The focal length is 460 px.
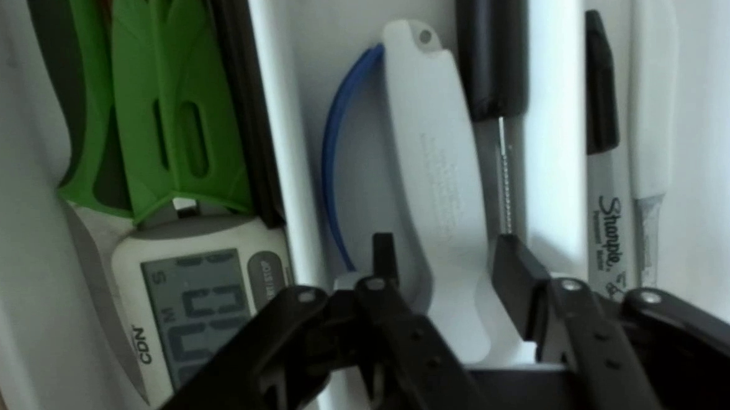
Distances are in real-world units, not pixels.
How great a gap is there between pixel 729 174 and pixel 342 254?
0.164 metres

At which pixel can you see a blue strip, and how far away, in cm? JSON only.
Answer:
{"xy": [331, 156], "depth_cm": 16.6}

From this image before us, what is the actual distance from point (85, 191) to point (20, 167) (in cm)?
2.0

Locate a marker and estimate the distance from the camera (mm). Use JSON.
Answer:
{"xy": [606, 218], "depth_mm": 182}

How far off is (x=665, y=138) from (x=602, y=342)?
133 mm

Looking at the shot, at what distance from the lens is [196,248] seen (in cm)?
16.2

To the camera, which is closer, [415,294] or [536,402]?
[536,402]

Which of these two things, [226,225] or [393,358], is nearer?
[393,358]

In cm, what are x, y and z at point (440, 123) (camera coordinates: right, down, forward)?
(2.6, -2.9, 16.0)

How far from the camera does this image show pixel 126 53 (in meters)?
0.151

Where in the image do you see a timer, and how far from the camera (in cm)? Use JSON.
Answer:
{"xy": [203, 299], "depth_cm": 16.8}

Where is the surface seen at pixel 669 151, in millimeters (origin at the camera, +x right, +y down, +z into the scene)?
(126, -22, 191)

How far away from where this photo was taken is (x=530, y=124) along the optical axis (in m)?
0.163

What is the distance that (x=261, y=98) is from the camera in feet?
0.484

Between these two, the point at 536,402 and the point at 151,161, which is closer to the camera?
the point at 536,402

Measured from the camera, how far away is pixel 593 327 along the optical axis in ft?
0.327

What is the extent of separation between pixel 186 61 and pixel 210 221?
56 millimetres

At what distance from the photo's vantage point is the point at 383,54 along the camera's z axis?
0.521ft

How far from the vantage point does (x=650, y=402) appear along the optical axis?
0.247 ft

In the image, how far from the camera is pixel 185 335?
0.170 metres
